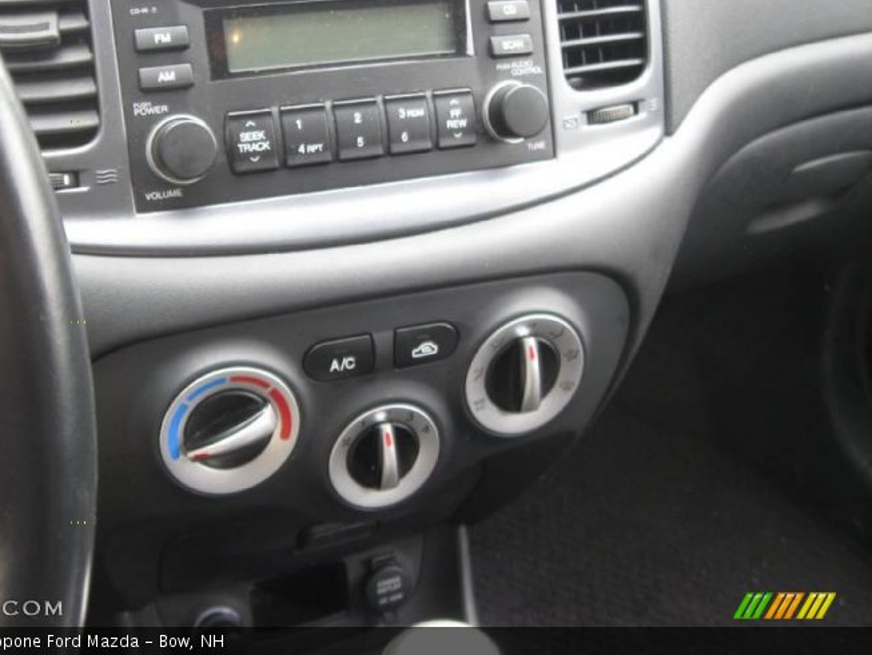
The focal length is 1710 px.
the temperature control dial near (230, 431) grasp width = 0.061 m
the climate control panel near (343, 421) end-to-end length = 0.242 m
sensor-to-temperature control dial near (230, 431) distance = 0.719 m
